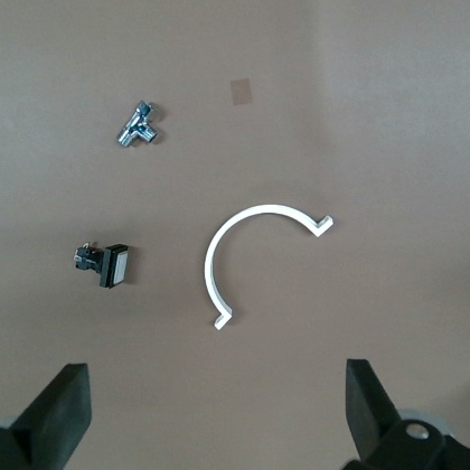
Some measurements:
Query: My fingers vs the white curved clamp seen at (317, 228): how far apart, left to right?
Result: Best guess: 0.095 m to the right.
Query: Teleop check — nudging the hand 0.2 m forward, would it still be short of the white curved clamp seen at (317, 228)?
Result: Yes
